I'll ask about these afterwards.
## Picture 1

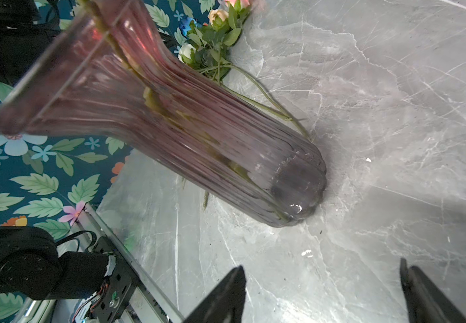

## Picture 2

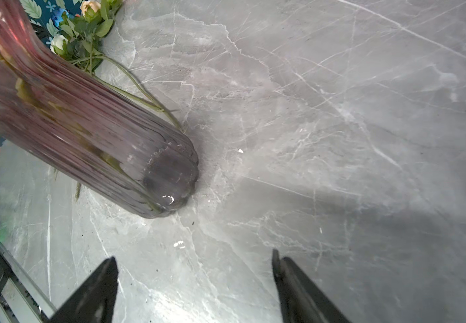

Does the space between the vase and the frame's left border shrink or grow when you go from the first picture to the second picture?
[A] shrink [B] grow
[A]
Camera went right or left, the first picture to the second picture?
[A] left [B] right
[B]
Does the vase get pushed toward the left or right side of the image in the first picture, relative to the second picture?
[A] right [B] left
[A]
